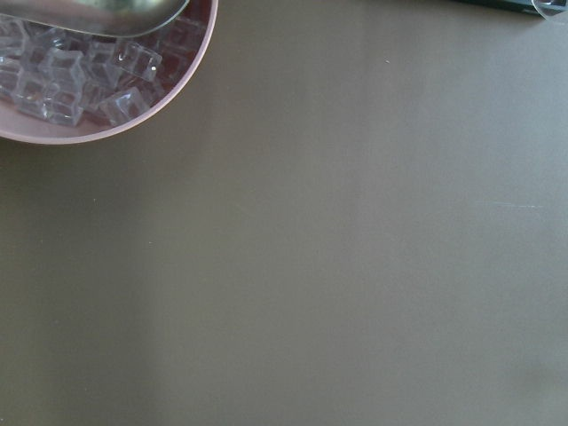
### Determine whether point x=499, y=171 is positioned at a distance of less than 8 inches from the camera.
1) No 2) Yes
1

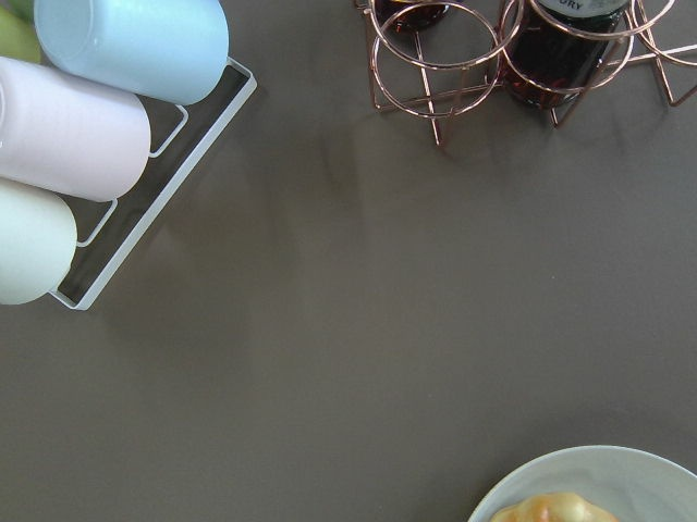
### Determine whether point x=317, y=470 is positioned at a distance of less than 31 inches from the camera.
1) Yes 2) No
1

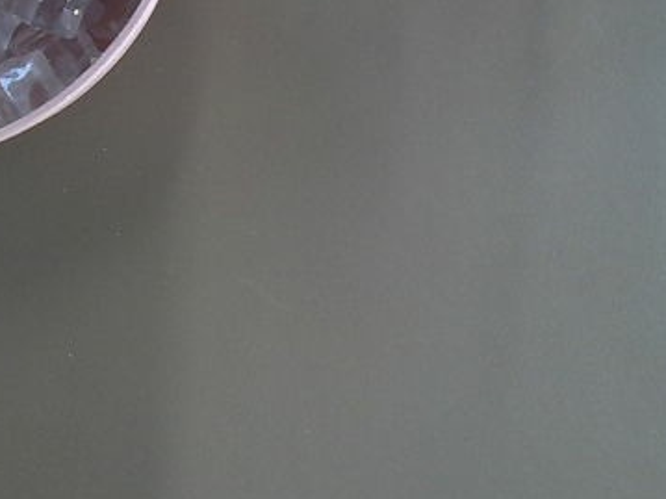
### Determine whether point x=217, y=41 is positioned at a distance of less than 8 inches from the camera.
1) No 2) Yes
1

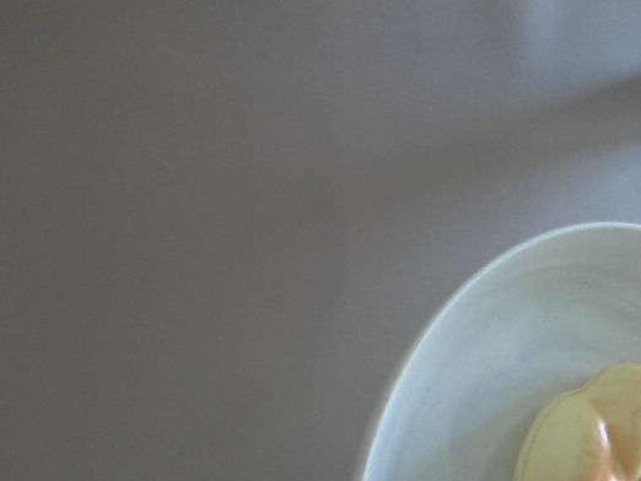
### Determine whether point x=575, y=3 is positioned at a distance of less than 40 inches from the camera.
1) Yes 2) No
1

